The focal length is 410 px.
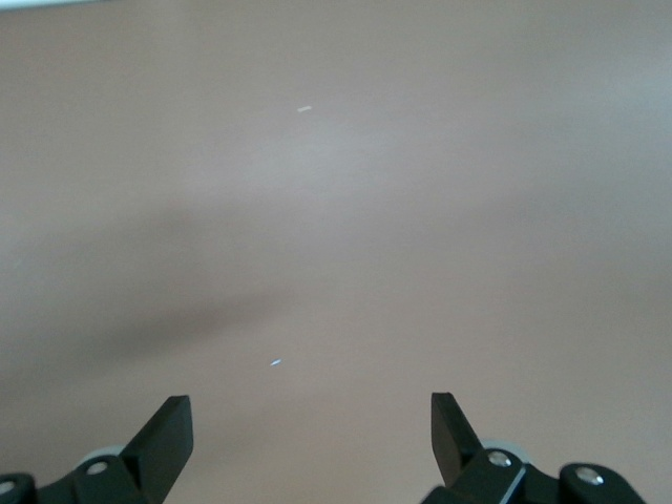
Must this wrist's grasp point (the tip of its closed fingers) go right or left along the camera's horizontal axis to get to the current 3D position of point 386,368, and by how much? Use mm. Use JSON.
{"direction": "right", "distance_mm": 74}

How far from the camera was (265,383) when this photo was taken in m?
0.495

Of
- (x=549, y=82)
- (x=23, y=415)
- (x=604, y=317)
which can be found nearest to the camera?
(x=23, y=415)

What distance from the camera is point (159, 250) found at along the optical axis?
446 mm

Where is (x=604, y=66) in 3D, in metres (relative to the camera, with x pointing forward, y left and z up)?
(0.541, -0.357, 0.251)

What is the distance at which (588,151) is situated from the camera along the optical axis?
553 millimetres

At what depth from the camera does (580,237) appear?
1.870ft

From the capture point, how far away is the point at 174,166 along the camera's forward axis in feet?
1.437

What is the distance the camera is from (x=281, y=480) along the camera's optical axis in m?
0.518

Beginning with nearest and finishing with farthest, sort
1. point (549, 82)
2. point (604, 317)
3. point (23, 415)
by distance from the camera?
point (23, 415)
point (549, 82)
point (604, 317)

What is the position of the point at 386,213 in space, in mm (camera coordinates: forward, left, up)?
(500, -59, 49)

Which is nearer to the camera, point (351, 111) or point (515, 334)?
point (351, 111)

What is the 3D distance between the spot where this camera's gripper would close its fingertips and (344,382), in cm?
37.1

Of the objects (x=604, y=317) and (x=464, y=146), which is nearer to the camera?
(x=464, y=146)

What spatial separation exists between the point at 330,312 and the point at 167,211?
0.221 m

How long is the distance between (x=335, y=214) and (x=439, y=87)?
7.91 inches

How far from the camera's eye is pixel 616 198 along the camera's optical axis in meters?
0.575

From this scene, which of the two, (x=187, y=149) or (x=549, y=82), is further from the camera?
(x=549, y=82)

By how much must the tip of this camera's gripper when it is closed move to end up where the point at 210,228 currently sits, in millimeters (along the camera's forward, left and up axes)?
(291, 133, 88)

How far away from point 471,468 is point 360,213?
404 millimetres

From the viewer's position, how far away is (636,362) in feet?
2.055

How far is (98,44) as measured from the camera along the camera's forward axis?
406 mm

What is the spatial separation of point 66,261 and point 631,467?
2.842 feet

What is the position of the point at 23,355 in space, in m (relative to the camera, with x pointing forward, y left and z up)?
(0.429, 0.336, -0.109)

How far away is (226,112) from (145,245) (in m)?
0.169

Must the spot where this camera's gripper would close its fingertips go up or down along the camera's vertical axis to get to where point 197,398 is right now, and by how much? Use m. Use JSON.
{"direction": "down", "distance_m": 0.112}

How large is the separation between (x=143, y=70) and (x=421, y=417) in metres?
0.537
